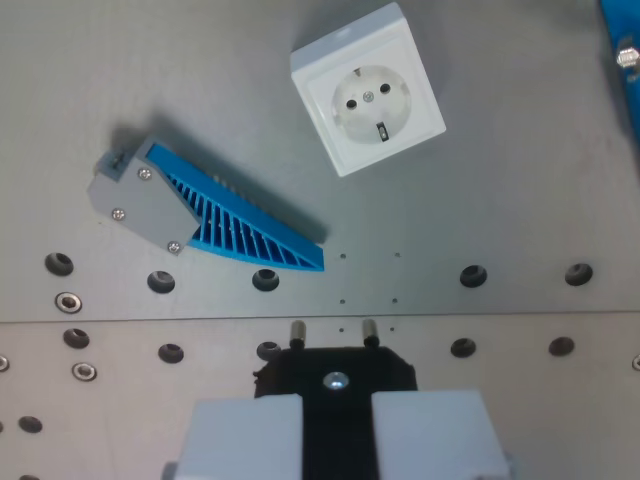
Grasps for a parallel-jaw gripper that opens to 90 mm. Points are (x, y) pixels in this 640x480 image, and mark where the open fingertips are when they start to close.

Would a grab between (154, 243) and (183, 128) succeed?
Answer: Yes

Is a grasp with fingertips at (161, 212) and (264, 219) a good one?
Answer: No

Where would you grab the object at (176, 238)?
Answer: [[187, 252], [241, 177]]

